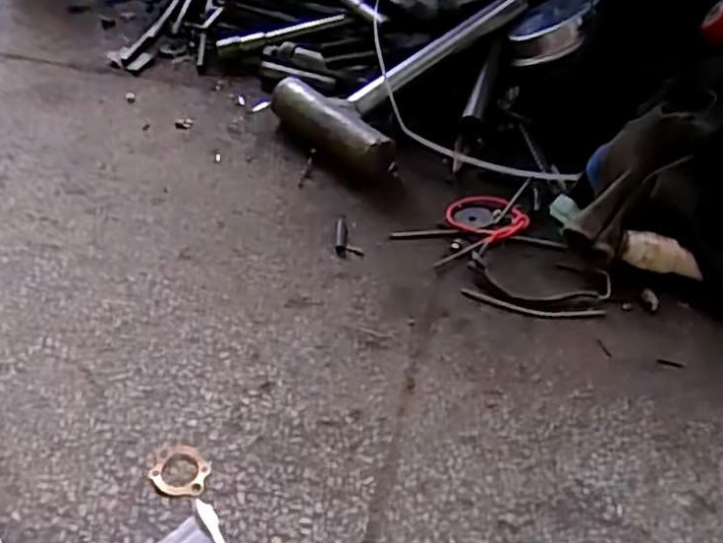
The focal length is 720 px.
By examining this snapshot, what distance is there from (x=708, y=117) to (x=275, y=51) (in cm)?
45.7

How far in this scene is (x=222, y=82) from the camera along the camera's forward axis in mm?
798

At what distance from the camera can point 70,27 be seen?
2.875 feet

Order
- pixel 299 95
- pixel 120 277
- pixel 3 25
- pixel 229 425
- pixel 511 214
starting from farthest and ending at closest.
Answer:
pixel 3 25
pixel 299 95
pixel 511 214
pixel 120 277
pixel 229 425

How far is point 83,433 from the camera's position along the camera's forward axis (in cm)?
48.3

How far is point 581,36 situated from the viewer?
74.6 centimetres

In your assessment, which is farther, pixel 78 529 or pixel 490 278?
pixel 490 278

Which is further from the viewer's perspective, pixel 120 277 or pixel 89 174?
pixel 89 174

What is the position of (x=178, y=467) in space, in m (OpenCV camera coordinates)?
(-0.118, 0.126, 0.468)

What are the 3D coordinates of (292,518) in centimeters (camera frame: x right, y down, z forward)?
(-4.3, 15.2, 44.9)

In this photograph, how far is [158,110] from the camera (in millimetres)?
755

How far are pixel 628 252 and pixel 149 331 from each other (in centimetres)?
39.1

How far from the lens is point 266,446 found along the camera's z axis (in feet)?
1.590

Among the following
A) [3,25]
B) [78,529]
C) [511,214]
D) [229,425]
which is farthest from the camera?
[3,25]

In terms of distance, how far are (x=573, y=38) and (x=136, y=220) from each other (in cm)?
48.0

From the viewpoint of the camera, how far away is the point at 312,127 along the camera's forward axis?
700 mm

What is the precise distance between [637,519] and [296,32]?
61.8 cm

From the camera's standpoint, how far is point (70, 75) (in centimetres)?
79.7

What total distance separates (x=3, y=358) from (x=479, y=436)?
13.61 inches

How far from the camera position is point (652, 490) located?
479 millimetres

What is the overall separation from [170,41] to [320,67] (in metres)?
0.189

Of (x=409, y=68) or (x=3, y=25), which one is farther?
(x=3, y=25)

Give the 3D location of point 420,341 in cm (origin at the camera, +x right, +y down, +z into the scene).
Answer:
(4.6, 5.4, 55.4)
